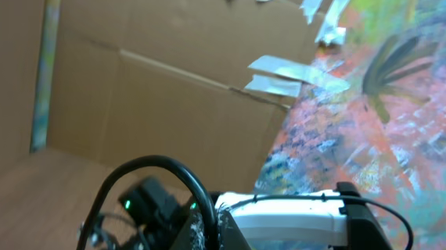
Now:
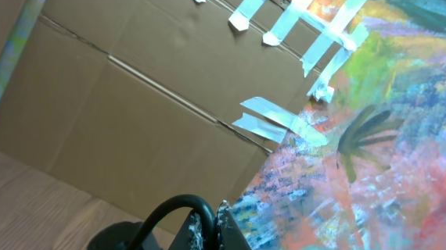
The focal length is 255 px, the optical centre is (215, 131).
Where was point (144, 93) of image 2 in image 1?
[158, 77]
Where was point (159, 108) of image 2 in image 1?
[174, 88]
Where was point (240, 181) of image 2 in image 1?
[265, 141]
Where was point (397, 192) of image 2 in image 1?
[444, 125]
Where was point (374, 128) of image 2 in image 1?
[401, 60]
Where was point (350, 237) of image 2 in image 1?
[395, 180]
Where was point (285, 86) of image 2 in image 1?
[291, 38]
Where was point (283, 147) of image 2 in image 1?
[302, 100]
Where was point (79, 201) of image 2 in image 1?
[127, 181]
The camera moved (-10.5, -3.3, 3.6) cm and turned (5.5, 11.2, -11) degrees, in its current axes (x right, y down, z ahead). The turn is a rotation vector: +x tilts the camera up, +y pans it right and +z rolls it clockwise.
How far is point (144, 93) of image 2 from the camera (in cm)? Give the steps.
In image 1: (158, 77)
Lens distortion: small
Corrected for the turn = (158, 77) rotated by (-5.5, -11.2, 11) degrees = (114, 84)
Disparity in x = 114 − 144 = -30 px
Pixels from centre = 114 − 215 = -101 px
Depth = (focal length × move right − pixels from centre × move ahead) ÷ disparity = (255 × (-10.5) − (-101) × 3.6) ÷ (-30) = (-2677.5 − (-363.6)) ÷ (-30) = -2313.9 ÷ (-30) = 77.1 cm
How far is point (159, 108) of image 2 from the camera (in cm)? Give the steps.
In image 1: (174, 88)
Lens distortion: small
Corrected for the turn = (174, 88) rotated by (-5.5, -11.2, 11) degrees = (129, 99)
Disparity in x = 129 − 159 = -30 px
Pixels from centre = 129 − 215 = -86 px
Depth = (focal length × move right − pixels from centre × move ahead) ÷ disparity = (255 × (-10.5) − (-86) × 3.6) ÷ (-30) = (-2677.5 − (-309.6)) ÷ (-30) = -2367.9 ÷ (-30) = 78.9 cm
